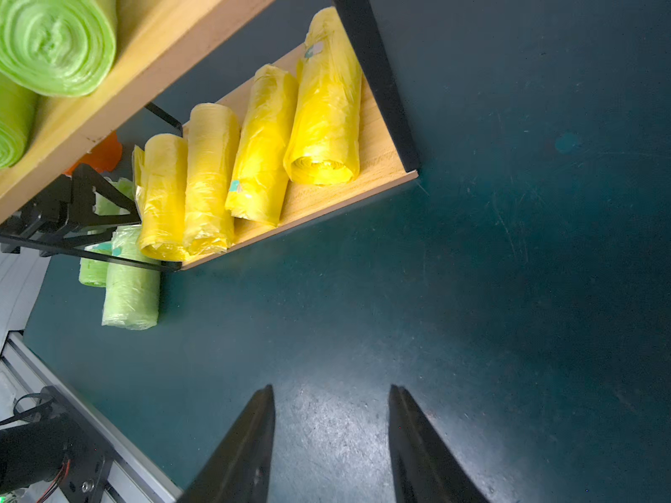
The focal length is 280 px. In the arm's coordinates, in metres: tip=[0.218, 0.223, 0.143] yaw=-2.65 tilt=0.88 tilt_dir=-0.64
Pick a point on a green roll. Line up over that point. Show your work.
Green roll: pixel (46, 40)
Spot straight below the gripper: (405, 373)
Offset right in the picture ≈ -0.094 m
Offset up in the picture ≈ 0.130 m
Picture right, in the arm's axes = (cos(yaw), sin(yaw)) = (cos(-2.65), sin(-2.65)) = (-0.882, -0.472)
Picture up, in the arm's axes = (-sin(yaw), cos(yaw)) = (0.472, -0.882)
Move = offset right × picture right + offset up × picture up = -0.094 × (-0.882, -0.472) + 0.130 × (0.472, -0.882) = (0.144, -0.070) m
Goal = tip + move = (0.218, 0.223) + (0.144, -0.070) = (0.362, 0.153) m
Length of the move = √(0.144² + (-0.070)²) = 0.160 m
Lined up to begin with (within 0.02 m)? 0.160 ≥ 0.02, so no
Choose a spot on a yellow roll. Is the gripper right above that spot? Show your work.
Yellow roll: pixel (321, 161)
Spot straight below the gripper: (405, 373)
Offset right in the picture ≈ -0.048 m
Offset up in the picture ≈ 0.155 m
Picture right, in the arm's axes = (cos(yaw), sin(yaw)) = (cos(-2.65), sin(-2.65)) = (-0.882, -0.472)
Picture up, in the arm's axes = (-sin(yaw), cos(yaw)) = (0.472, -0.882)
Move = offset right × picture right + offset up × picture up = -0.048 × (-0.882, -0.472) + 0.155 × (0.472, -0.882) = (0.115, -0.114) m
Goal = tip + move = (0.218, 0.223) + (0.115, -0.114) = (0.333, 0.109) m
Length of the move = √(0.115² + (-0.114)²) = 0.162 m
Lined up (within 0.02 m)? 0.162 ≥ 0.02, so no
